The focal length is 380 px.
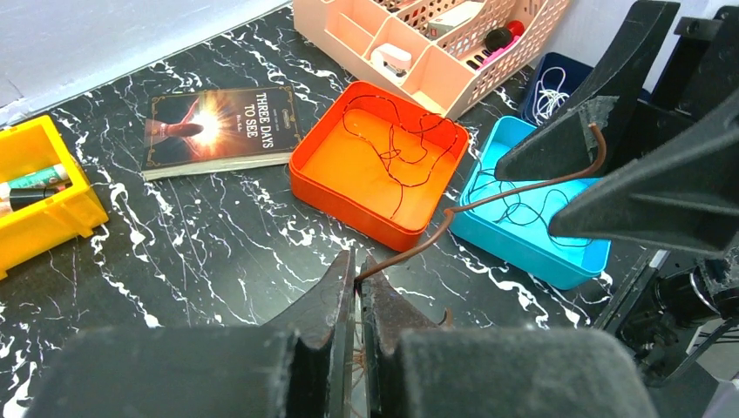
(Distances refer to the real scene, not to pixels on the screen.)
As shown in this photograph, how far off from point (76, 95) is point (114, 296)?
12.61 inches

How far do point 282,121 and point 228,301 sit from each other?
0.26 m

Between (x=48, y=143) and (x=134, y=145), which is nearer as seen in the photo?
(x=48, y=143)

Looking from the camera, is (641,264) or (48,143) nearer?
(48,143)

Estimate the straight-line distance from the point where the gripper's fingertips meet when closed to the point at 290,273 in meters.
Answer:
0.31

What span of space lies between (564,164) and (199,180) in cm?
42.8

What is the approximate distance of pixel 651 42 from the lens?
7.57 inches

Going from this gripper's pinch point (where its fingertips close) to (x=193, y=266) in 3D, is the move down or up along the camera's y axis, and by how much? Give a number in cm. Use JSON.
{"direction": "down", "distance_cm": 4.4}

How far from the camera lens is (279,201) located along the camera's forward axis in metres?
0.49

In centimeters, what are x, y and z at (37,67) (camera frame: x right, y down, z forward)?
(-43.8, -19.5, 50.1)

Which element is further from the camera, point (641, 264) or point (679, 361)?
point (641, 264)

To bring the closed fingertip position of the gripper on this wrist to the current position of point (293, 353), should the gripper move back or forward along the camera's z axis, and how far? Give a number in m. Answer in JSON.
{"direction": "back", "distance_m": 0.111}

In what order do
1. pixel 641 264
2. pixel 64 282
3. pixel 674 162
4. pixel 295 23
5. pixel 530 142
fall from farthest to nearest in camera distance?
pixel 295 23 > pixel 641 264 > pixel 64 282 > pixel 530 142 > pixel 674 162

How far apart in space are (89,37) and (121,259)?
330mm

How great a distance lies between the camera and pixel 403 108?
53.3 centimetres

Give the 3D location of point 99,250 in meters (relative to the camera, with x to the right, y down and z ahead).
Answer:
(-0.304, 0.044, 0.431)

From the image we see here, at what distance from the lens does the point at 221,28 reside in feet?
2.07

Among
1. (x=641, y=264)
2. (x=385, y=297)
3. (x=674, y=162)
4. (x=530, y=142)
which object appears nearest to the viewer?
(x=385, y=297)

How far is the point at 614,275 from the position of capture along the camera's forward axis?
495 mm

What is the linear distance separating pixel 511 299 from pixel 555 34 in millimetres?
495

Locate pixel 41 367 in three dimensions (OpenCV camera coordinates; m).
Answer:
(-0.318, 0.154, 0.369)

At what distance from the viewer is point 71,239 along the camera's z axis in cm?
42.8

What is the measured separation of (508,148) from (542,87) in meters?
0.16

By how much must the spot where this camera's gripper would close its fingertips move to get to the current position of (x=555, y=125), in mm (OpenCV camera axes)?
(109, -66, 58)

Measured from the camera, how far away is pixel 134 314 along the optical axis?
0.40 m

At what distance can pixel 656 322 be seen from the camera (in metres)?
0.46

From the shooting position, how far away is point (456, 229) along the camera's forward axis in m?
0.49
